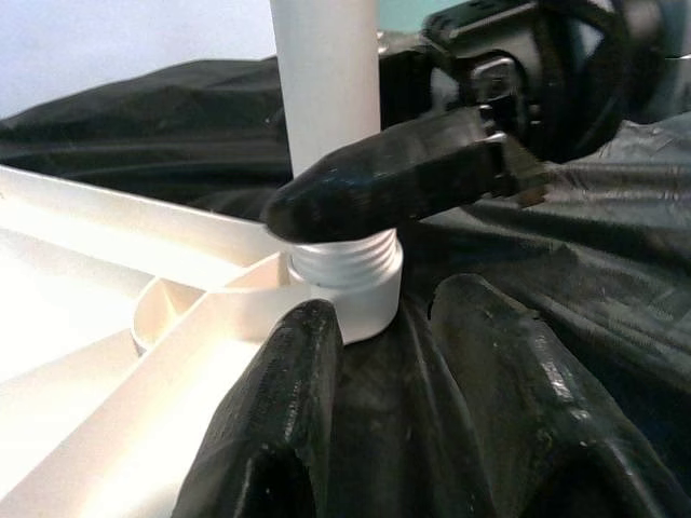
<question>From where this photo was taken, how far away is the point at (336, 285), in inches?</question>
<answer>Approximately 7in</answer>
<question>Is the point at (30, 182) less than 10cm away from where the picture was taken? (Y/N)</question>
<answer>N</answer>
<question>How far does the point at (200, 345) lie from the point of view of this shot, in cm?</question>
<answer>Approximately 16cm</answer>
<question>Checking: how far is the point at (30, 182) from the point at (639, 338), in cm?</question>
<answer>Approximately 31cm</answer>
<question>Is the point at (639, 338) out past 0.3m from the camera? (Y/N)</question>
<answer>N</answer>
